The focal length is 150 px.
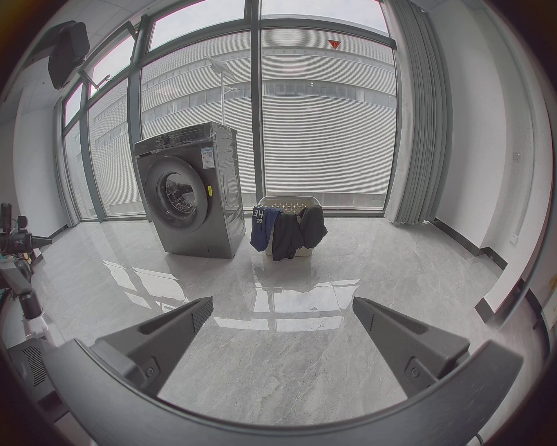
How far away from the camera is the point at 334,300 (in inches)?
27.07

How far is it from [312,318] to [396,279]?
59.6 centimetres

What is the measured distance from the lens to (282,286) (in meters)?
0.794

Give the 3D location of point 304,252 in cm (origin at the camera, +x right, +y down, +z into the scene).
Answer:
(17.6, 20.0, 101.2)

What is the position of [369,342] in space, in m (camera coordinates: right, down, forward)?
(0.380, 0.498, 0.474)

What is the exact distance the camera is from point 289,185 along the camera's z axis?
157.6 cm

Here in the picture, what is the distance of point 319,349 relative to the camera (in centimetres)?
48.2

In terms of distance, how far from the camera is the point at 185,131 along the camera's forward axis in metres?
0.645

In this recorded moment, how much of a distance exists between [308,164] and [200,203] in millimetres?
1113

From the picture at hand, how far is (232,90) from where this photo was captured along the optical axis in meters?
1.126

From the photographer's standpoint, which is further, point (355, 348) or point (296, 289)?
point (296, 289)

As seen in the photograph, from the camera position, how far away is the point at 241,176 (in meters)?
1.508

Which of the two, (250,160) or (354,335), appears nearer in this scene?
(354,335)

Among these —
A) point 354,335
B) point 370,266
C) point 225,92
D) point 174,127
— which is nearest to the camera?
point 354,335

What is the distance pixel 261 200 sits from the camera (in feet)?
3.387

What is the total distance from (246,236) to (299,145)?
1.013 metres

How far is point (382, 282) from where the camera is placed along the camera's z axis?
75.7cm

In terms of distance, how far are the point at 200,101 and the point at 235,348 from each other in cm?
195.9

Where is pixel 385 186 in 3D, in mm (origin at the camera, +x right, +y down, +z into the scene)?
(1249, -433, 1538)

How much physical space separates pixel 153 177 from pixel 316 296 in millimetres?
1194

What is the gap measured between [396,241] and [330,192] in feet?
2.728

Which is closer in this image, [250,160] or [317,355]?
[317,355]

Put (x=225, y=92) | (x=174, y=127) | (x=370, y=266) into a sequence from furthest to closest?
(x=174, y=127), (x=225, y=92), (x=370, y=266)
